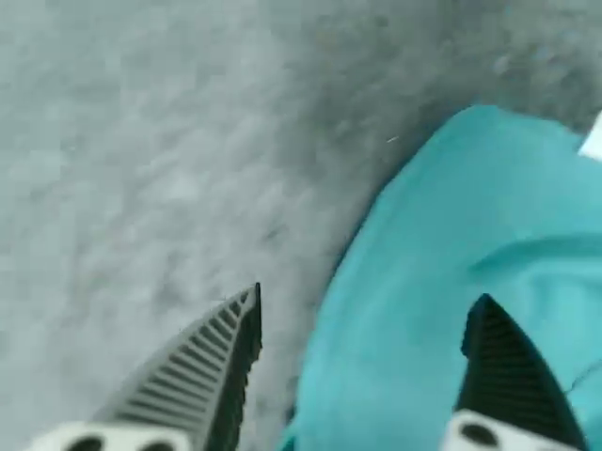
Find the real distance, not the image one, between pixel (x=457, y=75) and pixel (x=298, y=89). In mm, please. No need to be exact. Around 62mm.
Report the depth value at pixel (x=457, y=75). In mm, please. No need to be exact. Around 165mm.
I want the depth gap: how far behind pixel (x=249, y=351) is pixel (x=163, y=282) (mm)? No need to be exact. Around 72mm.
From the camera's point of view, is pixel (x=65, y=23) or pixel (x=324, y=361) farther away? Pixel (x=324, y=361).
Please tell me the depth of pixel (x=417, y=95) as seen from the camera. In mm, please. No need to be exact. Around 166mm.
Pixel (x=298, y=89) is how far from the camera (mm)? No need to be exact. Around 163mm.
